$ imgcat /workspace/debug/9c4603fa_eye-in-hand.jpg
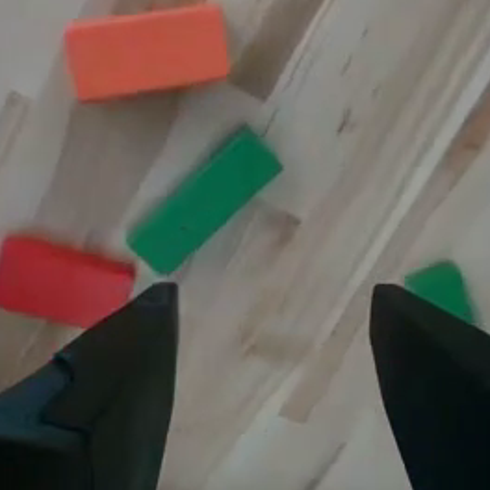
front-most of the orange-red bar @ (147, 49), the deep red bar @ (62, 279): the orange-red bar
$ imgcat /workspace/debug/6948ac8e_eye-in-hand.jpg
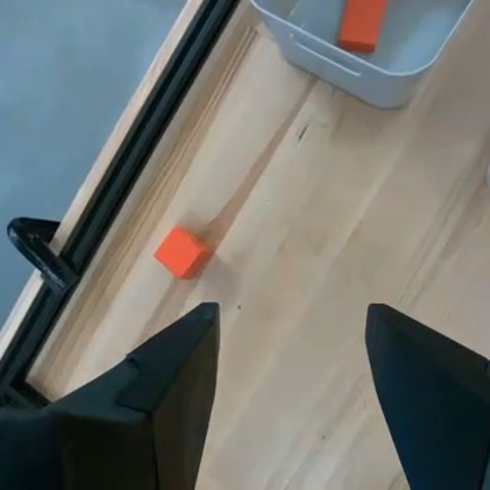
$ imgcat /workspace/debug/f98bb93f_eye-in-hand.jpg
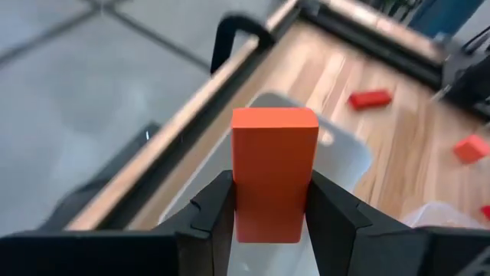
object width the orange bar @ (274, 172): 29 millimeters
